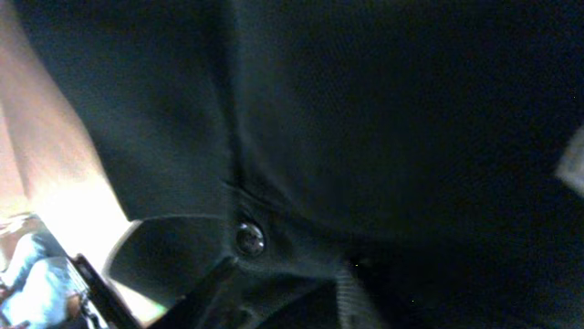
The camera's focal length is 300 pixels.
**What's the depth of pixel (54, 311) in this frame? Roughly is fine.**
The depth is 130 centimetres.

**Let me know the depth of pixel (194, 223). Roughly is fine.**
Looks like 13 centimetres.

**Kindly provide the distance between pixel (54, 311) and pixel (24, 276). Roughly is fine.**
The distance is about 24 centimetres.

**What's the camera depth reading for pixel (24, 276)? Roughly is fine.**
Depth: 137 centimetres.

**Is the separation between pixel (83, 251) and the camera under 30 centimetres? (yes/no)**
no

